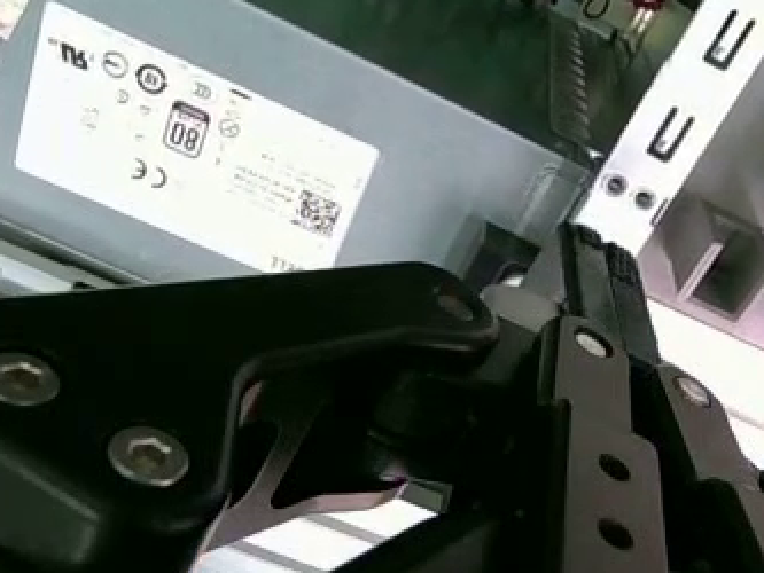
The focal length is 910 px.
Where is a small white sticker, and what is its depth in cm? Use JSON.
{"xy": [138, 131], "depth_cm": 20.8}
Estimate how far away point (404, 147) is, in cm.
20.8
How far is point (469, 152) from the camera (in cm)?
20.8
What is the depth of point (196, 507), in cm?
7.2
